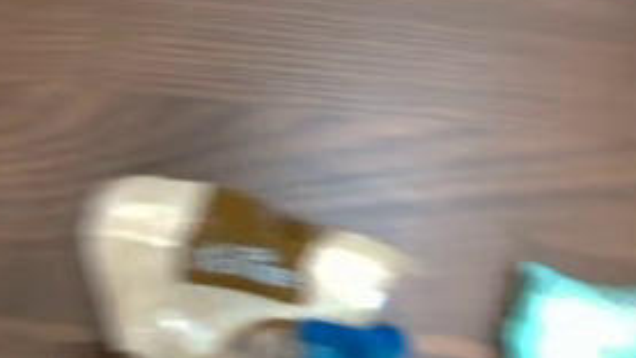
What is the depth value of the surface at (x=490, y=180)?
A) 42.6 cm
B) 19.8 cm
A
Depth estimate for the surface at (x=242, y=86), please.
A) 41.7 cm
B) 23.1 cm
A
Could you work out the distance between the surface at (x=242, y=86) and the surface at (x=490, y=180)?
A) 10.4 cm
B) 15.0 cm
B
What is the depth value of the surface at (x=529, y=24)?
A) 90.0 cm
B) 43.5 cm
B
